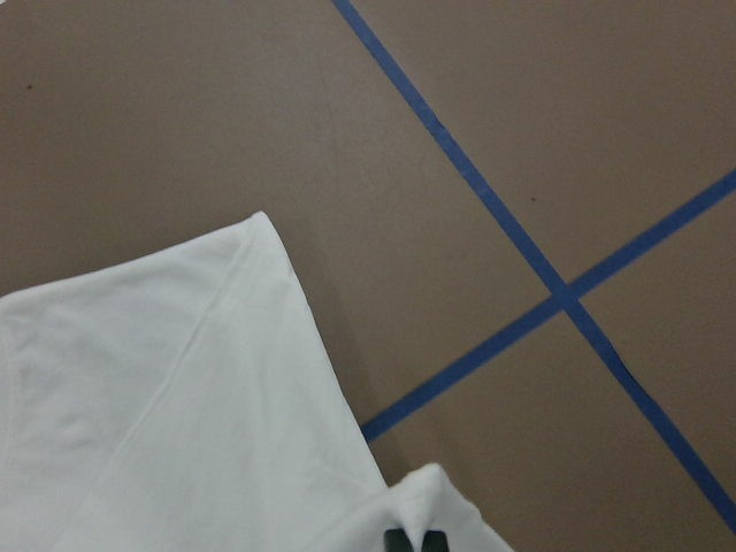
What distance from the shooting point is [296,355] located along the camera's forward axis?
30.2 cm

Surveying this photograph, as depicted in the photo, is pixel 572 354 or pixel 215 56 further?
pixel 215 56

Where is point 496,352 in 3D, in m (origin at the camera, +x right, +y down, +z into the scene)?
(0.072, 0.044, 0.301)

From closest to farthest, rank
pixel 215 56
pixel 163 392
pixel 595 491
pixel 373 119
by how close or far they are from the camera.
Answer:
pixel 595 491
pixel 163 392
pixel 373 119
pixel 215 56

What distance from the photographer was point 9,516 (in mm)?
302

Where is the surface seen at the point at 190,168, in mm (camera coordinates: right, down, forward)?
(-117, -69, 347)

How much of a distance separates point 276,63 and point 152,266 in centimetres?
15.8

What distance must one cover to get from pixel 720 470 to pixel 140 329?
33.2cm

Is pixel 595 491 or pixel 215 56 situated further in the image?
pixel 215 56

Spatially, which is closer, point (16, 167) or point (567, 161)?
point (567, 161)

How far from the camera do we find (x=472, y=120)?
1.108 feet

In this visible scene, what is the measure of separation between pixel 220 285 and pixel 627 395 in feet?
0.788

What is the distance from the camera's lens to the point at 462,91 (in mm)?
343

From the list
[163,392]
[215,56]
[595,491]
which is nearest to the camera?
[595,491]

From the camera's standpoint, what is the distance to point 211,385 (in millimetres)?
306

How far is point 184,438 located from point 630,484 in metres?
0.244

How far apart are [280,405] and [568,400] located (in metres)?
0.159

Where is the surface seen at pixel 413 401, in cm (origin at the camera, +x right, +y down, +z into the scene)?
(2.5, 7.2, 29.8)

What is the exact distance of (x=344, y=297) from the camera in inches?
12.48

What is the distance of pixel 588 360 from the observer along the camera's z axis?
0.296m

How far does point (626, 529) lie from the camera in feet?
0.899

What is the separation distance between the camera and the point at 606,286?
0.305 metres

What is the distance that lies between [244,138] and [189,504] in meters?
0.224
